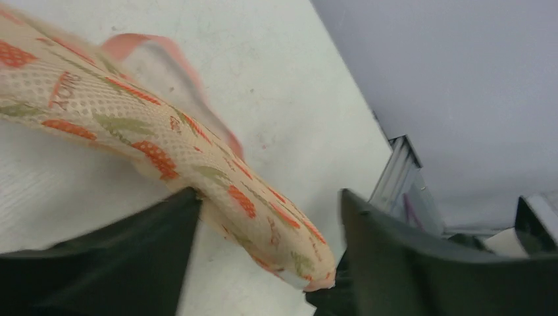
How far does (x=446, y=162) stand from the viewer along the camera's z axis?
614 millimetres

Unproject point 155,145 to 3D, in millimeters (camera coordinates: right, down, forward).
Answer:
(-59, -8, 137)

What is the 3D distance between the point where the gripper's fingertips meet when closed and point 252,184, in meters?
0.026

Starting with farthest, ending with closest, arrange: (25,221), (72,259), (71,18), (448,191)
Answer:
(448,191) → (71,18) → (25,221) → (72,259)

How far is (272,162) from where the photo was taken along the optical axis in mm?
376

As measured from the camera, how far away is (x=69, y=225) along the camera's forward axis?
0.229m

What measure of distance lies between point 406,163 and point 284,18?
39.6cm

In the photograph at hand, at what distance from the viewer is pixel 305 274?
188mm

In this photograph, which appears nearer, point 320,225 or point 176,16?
point 176,16

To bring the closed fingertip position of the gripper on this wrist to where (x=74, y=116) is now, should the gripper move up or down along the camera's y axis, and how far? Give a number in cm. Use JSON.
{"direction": "up", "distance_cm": 3.6}

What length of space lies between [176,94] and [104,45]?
76mm

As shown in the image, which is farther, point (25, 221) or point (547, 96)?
point (547, 96)

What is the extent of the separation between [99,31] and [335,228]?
385 millimetres

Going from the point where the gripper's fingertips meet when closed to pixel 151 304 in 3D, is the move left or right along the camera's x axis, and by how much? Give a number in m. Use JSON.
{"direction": "left", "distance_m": 0.040}

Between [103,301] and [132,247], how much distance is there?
0.055 feet

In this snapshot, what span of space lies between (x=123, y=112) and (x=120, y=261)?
0.249 ft

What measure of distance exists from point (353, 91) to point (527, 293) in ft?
1.669

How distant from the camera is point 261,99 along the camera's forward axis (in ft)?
1.240

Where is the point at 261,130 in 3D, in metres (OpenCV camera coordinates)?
(-0.021, -0.041, 0.372)

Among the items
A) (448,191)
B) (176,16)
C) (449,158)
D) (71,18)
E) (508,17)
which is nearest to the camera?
(71,18)

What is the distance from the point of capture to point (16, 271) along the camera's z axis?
0.163ft

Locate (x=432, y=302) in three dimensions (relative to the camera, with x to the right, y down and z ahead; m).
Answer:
(0.034, 0.031, 0.062)

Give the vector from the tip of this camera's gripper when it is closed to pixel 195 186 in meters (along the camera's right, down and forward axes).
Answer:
(-0.036, -0.004, -0.005)

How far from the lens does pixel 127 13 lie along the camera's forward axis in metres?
0.280

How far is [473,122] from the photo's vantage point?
20.66 inches

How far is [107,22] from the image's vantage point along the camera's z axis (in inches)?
10.52
